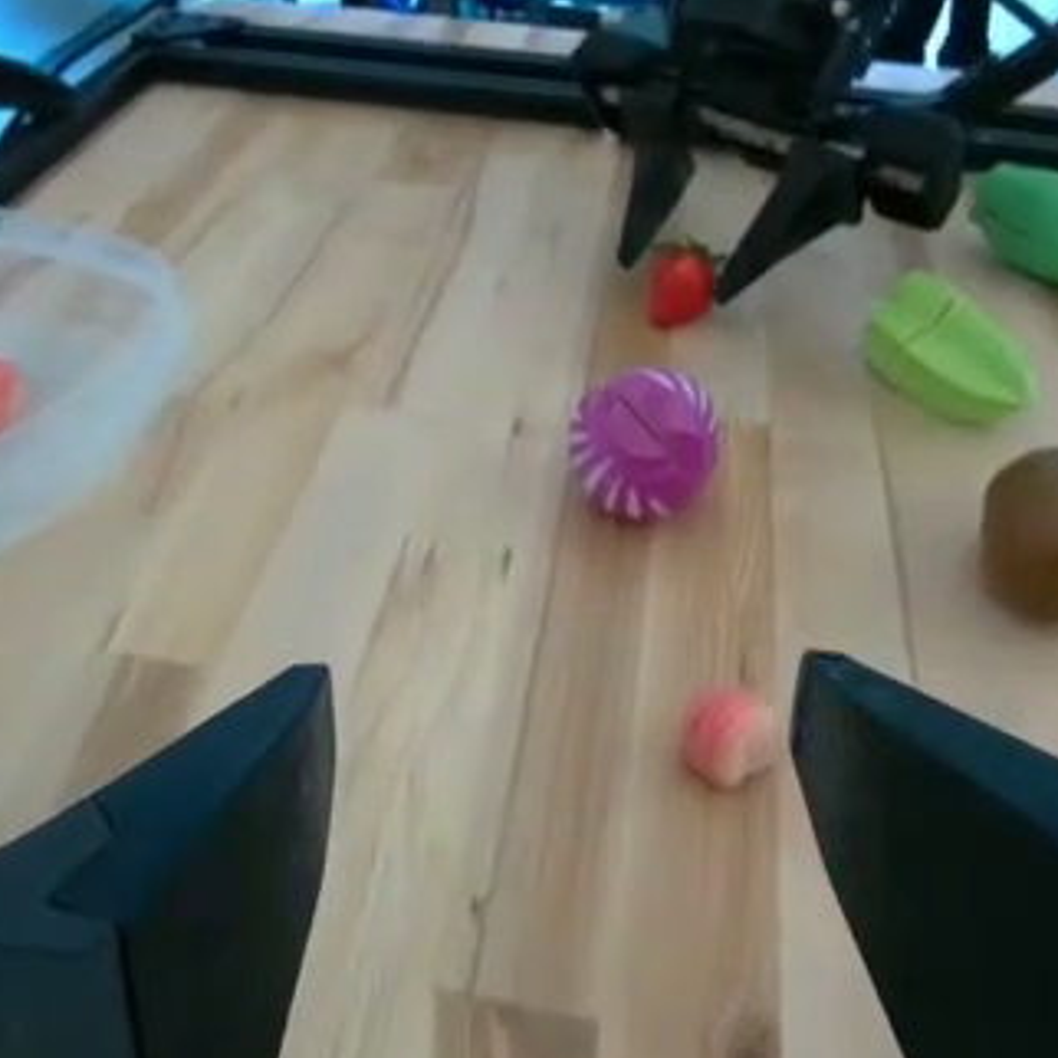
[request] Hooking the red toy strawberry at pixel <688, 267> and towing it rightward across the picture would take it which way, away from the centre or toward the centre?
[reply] away from the centre
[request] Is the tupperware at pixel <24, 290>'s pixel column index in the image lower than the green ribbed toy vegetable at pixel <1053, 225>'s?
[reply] yes
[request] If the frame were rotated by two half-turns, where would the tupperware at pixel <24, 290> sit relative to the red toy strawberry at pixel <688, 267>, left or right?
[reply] left
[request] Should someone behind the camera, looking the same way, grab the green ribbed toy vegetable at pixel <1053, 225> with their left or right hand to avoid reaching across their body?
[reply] right
